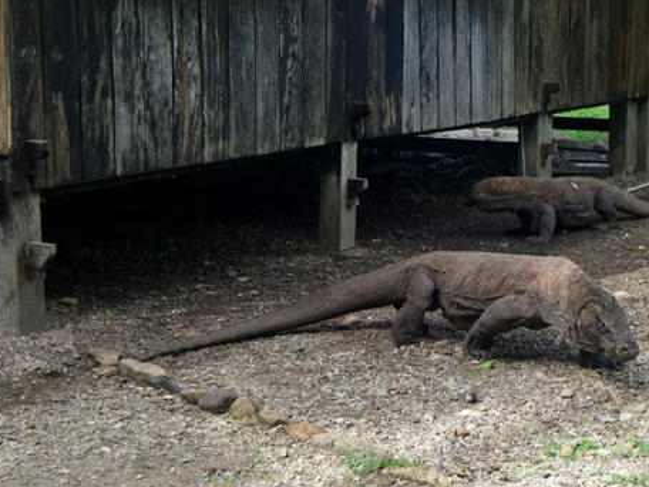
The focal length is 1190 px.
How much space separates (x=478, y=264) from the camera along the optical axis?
686 centimetres

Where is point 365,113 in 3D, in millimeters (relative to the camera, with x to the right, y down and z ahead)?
(318, -1021, 9304)

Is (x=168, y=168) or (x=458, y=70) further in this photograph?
(x=458, y=70)

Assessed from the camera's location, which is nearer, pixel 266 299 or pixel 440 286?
pixel 440 286

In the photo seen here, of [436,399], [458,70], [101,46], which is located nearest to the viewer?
[436,399]

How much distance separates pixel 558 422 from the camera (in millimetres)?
5610

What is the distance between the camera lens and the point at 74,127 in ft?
23.2

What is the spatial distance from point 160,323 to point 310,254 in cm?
228

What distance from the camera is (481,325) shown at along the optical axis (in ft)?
21.6

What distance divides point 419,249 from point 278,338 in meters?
2.89

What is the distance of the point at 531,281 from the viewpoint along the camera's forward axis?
654 cm

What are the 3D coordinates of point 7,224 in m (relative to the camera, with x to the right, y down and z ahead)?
(-1.76, -0.11, 6.87)

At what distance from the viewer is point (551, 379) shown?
623 cm

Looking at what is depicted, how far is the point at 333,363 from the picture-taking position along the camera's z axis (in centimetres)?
661

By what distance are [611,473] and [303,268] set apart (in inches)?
174

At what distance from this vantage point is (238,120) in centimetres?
828

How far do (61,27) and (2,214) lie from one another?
3.63 ft

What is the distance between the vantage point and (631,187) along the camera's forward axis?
12701 millimetres

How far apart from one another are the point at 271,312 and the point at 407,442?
2.09m

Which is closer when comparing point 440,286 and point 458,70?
point 440,286

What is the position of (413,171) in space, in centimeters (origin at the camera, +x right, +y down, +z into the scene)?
(97, -79, 1297)

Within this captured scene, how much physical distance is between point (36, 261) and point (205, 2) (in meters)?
2.10

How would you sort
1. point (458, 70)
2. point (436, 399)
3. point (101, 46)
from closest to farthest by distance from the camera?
point (436, 399)
point (101, 46)
point (458, 70)
